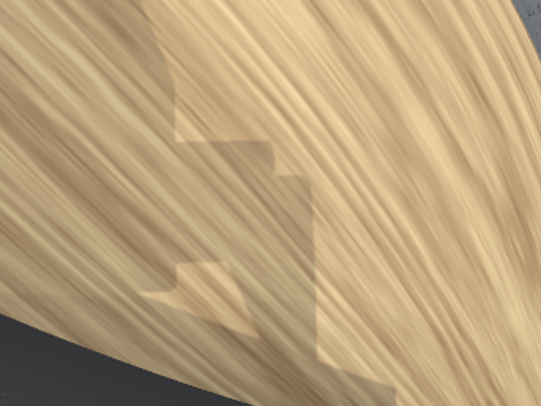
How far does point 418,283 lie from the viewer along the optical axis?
0.380ft

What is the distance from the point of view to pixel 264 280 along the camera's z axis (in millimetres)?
109

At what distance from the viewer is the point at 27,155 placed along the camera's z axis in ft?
0.293

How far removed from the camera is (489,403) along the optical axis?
140 millimetres

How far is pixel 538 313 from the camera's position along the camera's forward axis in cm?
12.8

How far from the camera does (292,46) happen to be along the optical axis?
9.1cm

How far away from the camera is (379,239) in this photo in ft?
0.359
